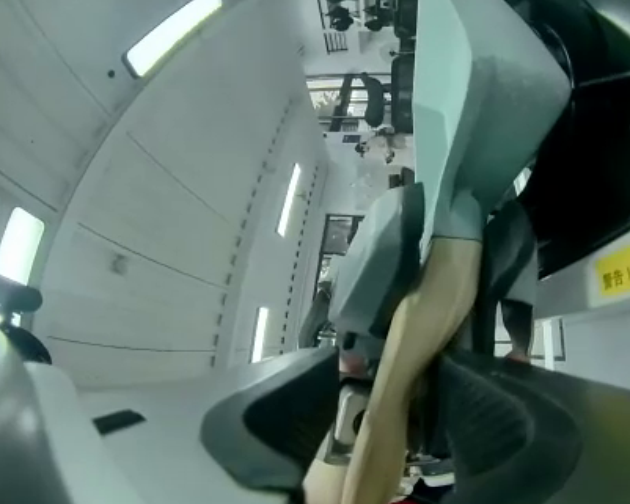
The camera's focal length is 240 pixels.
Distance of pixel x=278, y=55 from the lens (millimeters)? roughly 3038 millimeters
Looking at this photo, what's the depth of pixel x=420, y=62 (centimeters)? roughly 17.1 centimeters
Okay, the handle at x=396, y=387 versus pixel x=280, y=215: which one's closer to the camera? the handle at x=396, y=387
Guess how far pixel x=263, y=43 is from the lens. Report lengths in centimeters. roughly 262.8 centimeters
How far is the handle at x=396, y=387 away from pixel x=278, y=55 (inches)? roughly 167.5 inches
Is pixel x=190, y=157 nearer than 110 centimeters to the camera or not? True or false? false
